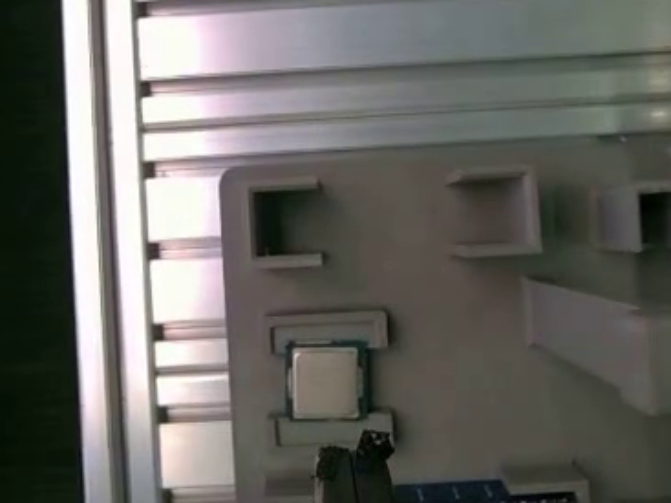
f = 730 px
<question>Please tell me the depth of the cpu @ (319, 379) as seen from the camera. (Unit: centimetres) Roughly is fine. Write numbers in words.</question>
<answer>thirty-four centimetres</answer>
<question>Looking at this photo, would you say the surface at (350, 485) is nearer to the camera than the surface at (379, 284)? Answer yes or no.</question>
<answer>yes</answer>
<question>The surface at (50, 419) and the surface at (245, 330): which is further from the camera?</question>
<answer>the surface at (50, 419)</answer>
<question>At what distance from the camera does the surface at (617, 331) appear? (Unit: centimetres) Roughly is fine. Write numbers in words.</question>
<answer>twenty-three centimetres</answer>
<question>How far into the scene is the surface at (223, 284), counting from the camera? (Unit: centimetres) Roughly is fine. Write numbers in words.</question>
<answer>thirty-five centimetres</answer>
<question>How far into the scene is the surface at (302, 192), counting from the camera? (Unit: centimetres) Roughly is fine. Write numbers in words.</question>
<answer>thirty-five centimetres</answer>
